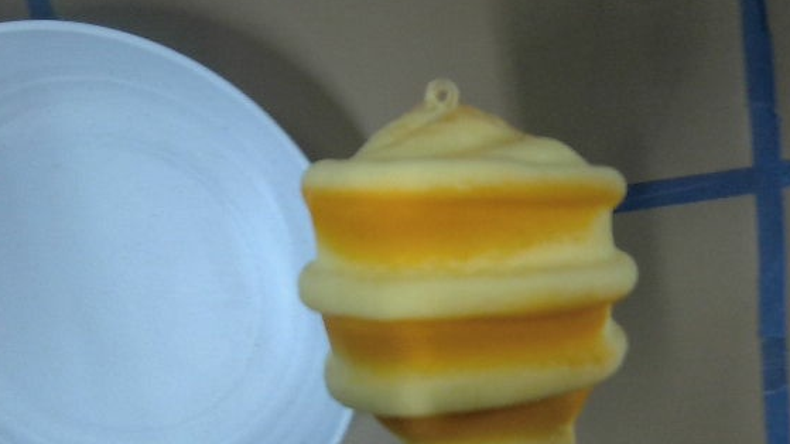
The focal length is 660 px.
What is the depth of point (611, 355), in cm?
11.2
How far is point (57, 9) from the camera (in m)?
0.232
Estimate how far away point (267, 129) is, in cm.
21.2
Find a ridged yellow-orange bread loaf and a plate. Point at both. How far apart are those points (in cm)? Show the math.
Ridged yellow-orange bread loaf: pixel (467, 275), depth ≈ 10.3 cm
Plate: pixel (150, 412), depth ≈ 26.7 cm
Offset across the image ≈ 13.5 cm
Depth offset = 26.7 - 10.3 = 16.4 cm
Distance = √(offset across the image² + depth offset²) = √(13.5² + 16.4²) = 21.2 cm
